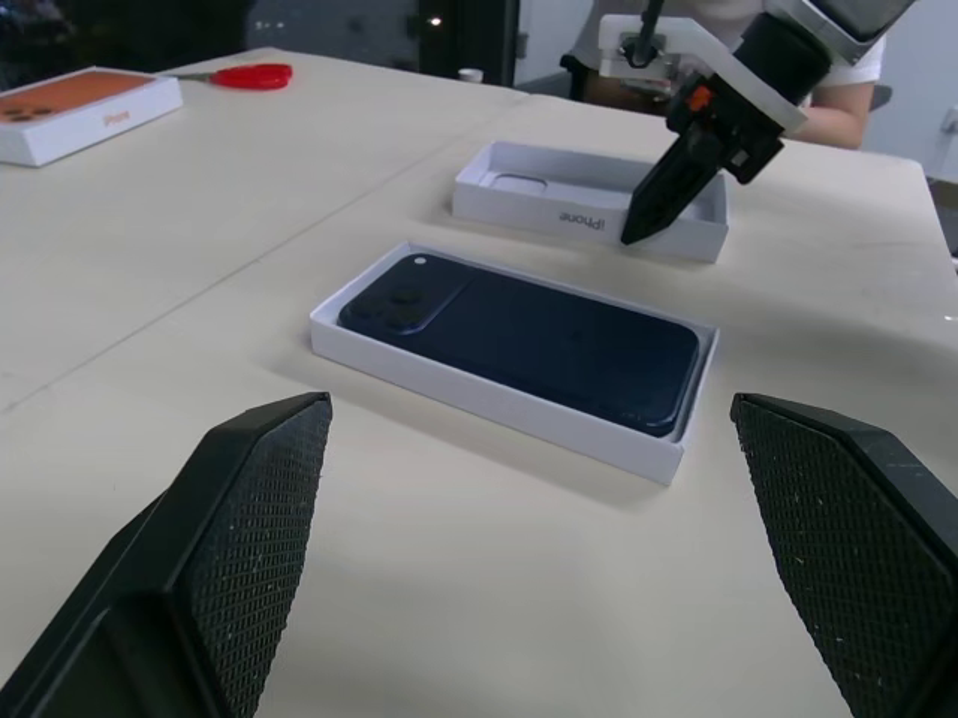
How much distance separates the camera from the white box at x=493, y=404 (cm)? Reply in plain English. The range from the camera to the white box at x=493, y=404 is 24.6 cm.
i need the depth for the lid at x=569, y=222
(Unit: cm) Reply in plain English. Along the camera's viewing axis, the lid at x=569, y=222 is 39.0 cm out.
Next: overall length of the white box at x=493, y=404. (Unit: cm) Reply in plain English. From one end to the other, the white box at x=493, y=404 is roughly 17.4 cm.
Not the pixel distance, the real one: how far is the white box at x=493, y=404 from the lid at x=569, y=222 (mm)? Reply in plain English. The white box at x=493, y=404 and the lid at x=569, y=222 sit about 189 mm from each other.
